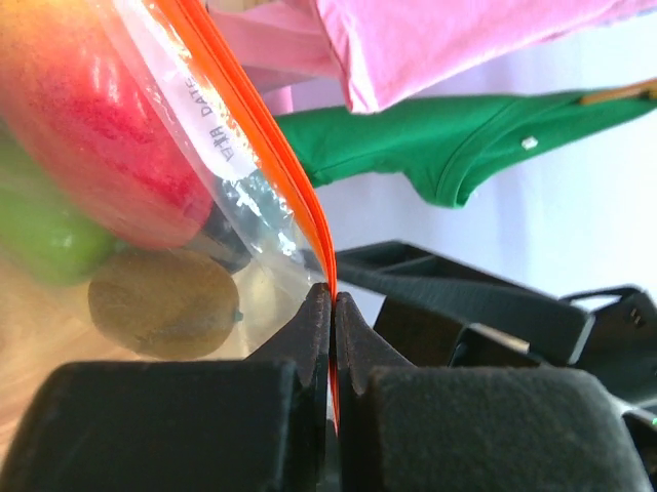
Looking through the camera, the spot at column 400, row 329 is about 21.7 cm away.
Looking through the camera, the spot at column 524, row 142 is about 42.7 cm away.
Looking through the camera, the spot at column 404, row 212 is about 68.1 cm away.
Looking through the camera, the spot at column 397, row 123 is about 40.2 cm away.
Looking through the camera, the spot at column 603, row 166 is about 60.7 cm away.
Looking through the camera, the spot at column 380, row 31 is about 27.2 cm away.
